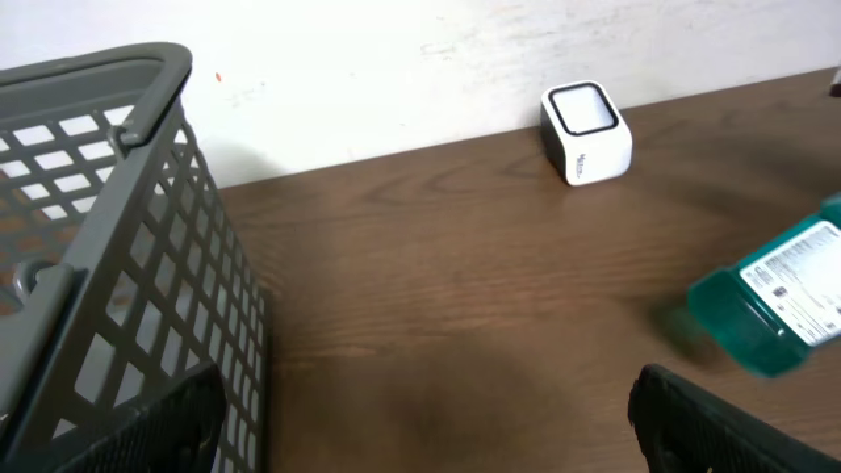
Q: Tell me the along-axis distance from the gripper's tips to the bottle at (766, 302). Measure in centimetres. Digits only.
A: 16.1
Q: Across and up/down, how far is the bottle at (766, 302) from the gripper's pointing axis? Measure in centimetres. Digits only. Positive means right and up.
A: [22.7, -8.9]
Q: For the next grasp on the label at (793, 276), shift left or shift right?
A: right
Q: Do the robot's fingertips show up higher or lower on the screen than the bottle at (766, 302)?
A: Lower
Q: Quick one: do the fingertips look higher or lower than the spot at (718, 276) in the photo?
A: Lower
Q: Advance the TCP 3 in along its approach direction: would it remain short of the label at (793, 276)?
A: Yes
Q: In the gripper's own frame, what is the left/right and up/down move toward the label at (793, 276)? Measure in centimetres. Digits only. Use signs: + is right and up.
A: [24.1, -7.2]
